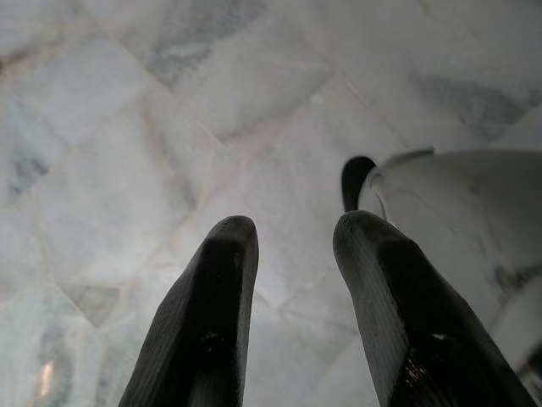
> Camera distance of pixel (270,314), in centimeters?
Around 65.3cm.
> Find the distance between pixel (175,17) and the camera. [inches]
Maybe 26.7in.
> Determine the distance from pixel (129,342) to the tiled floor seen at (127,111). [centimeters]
Straight line: 47.1cm.
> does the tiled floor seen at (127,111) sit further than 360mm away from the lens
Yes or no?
Yes
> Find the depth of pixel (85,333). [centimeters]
Pixel (85,333) sits about 71.5cm away.
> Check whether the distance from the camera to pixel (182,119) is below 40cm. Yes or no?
No
